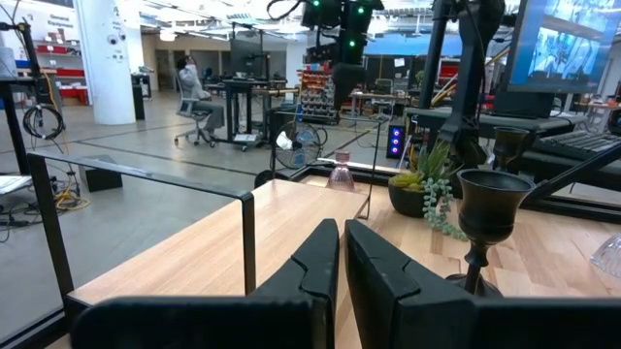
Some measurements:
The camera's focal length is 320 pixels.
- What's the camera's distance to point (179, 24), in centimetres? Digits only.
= 446.7
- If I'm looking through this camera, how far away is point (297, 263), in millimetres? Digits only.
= 73
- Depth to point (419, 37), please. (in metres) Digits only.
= 3.954
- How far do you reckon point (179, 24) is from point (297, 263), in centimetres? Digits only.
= 527.7
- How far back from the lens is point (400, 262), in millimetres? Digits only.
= 73
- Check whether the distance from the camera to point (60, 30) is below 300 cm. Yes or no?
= no
